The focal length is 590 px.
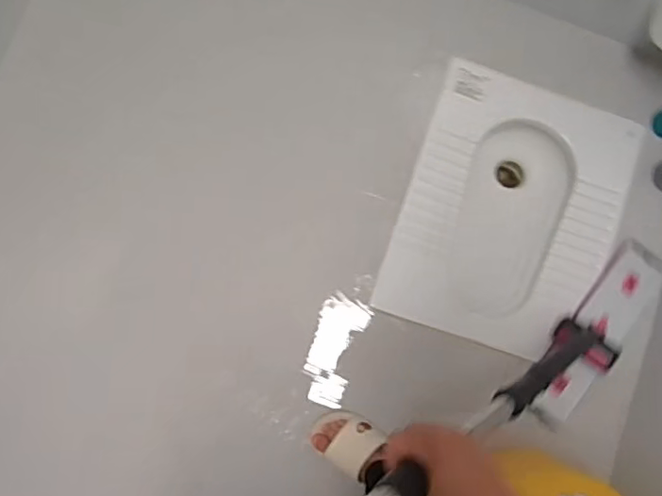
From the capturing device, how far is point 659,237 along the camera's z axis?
116.7 cm

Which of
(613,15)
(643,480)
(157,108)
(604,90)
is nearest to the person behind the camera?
(643,480)

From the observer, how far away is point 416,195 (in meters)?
1.169

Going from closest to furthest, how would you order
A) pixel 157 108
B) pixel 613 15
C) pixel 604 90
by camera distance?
pixel 613 15 < pixel 604 90 < pixel 157 108

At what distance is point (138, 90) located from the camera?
142.2 centimetres

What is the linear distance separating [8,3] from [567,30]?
1.063 meters

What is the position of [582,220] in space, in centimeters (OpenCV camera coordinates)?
(53.1, -5.8, 118.1)

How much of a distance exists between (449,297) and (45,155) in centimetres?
84.8

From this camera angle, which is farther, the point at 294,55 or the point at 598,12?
the point at 294,55

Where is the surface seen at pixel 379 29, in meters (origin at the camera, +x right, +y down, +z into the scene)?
(0.126, -0.521, 1.438)

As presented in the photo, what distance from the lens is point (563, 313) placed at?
114.1cm

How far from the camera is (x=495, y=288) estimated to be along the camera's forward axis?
1254 millimetres

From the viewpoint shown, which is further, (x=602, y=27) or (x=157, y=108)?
(x=157, y=108)

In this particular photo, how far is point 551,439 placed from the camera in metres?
1.107

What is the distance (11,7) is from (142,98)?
1.075ft

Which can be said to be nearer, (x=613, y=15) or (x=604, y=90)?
(x=613, y=15)

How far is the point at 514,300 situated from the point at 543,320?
3.21 inches

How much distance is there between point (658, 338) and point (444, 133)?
0.593 meters

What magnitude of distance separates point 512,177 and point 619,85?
30.9 centimetres

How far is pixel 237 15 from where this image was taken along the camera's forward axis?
1408 millimetres

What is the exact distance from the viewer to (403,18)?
1.409 metres

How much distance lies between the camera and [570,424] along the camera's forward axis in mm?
1102

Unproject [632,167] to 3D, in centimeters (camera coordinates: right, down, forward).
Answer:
(63.8, -17.0, 117.4)
